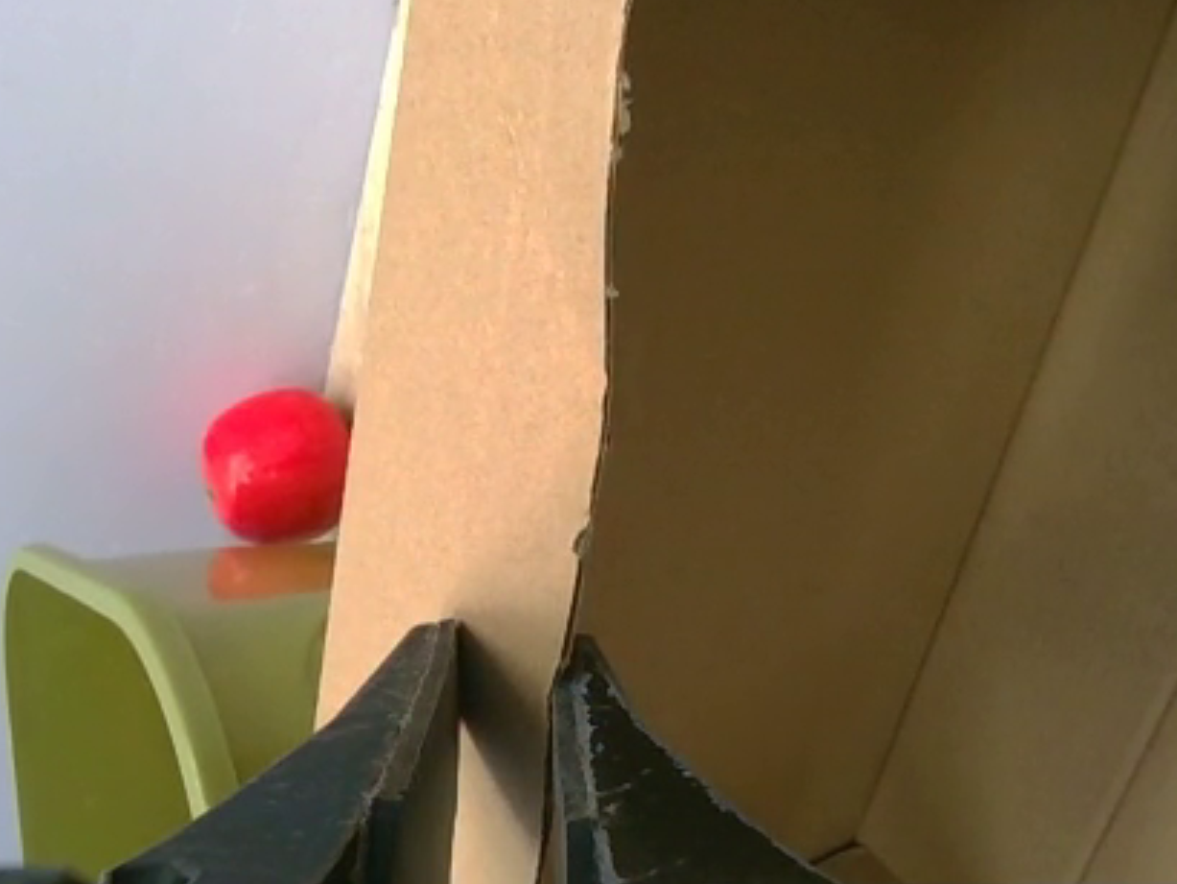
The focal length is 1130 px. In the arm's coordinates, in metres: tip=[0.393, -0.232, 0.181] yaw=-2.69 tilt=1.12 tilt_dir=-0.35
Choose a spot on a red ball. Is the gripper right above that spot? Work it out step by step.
Red ball: at (274, 453)
Spot straight below the gripper: (1147, 517)
Error right in the picture ≈ -0.384 m
Error up in the picture ≈ -0.024 m, after correcting for the viewing angle (in raw pixels, the point is above the landing spot)
Picture right, in the arm's axes = (cos(yaw), sin(yaw)) = (cos(-2.69), sin(-2.69)) = (-0.900, -0.436)
Picture up, in the arm's axes = (-sin(yaw), cos(yaw)) = (0.436, -0.900)
Move = error right × picture right + error up × picture up = -0.384 × (-0.900, -0.436) + (-0.024) × (0.436, -0.900) = (0.335, 0.189) m
Target = tip + move = (0.393, -0.232) + (0.335, 0.189) = (0.728, -0.043) m
Distance to move = √(0.335² + 0.189²) = 0.385 m
Lined up (within 0.02 m)? 0.385 ≥ 0.02, so no
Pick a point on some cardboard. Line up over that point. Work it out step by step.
Cardboard: at (1008, 283)
Spot straight below the gripper: (1147, 517)
Error right in the picture ≈ -0.024 m
Error up in the picture ≈ 0.051 m
Picture right, in the arm's axes = (cos(yaw), sin(yaw)) = (cos(-2.69), sin(-2.69)) = (-0.900, -0.436)
Picture up, in the arm's axes = (-sin(yaw), cos(yaw)) = (0.436, -0.900)
Move = error right × picture right + error up × picture up = -0.024 × (-0.900, -0.436) + 0.051 × (0.436, -0.900) = (0.044, -0.035) m
Target = tip + move = (0.393, -0.232) + (0.044, -0.035) = (0.437, -0.267) m
Distance to move = √(0.044² + (-0.035)²) = 0.056 m
Lined up before the move (within 0.02 m)? 0.056 ≥ 0.02, so no
